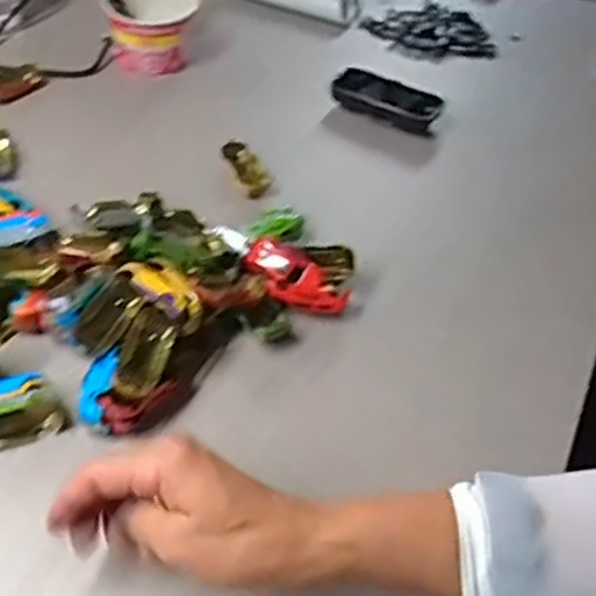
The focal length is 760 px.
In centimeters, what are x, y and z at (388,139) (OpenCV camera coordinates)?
(8.7, -15.5, 76.7)

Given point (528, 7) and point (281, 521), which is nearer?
point (281, 521)

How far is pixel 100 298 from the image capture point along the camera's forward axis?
519 mm

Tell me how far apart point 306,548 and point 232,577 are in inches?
1.43

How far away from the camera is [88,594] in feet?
1.33

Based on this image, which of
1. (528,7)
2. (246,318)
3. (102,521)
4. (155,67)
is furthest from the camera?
(528,7)

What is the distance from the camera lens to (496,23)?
879 millimetres

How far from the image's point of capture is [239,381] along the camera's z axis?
530 millimetres

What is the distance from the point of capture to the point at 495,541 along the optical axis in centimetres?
36.4

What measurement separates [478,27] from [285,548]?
70.5cm

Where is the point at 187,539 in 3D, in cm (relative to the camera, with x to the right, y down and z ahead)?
(-5.2, 11.3, 34.9)

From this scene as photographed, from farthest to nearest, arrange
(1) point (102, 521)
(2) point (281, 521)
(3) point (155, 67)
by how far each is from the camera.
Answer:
(3) point (155, 67) → (1) point (102, 521) → (2) point (281, 521)

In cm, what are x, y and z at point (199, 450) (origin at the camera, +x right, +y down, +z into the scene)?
(-4.9, 7.4, 36.7)

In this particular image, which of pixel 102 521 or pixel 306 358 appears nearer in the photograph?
pixel 102 521

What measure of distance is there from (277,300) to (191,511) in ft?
0.78

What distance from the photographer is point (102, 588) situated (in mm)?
408

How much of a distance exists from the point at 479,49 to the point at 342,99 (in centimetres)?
19.7

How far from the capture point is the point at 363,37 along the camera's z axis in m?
0.89

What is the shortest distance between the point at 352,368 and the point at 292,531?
0.24 m

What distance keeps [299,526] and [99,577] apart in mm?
129

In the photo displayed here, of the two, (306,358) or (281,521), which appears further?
(306,358)

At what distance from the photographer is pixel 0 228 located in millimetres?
578

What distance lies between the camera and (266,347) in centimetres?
54.6
